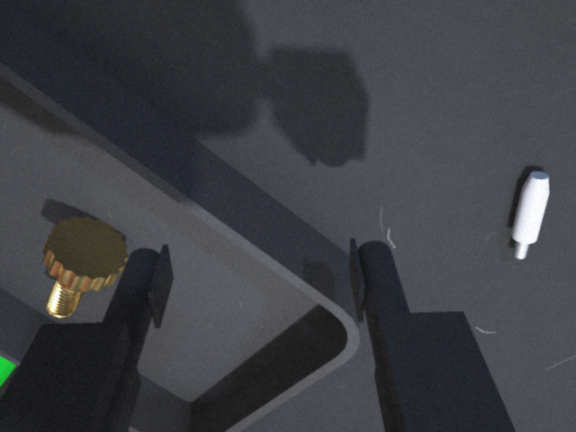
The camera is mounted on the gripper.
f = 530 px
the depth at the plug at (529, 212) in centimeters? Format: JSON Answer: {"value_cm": 21.7}
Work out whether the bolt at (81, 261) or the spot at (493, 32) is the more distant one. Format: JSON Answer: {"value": "bolt at (81, 261)"}
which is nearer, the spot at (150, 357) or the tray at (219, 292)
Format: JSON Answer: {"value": "tray at (219, 292)"}
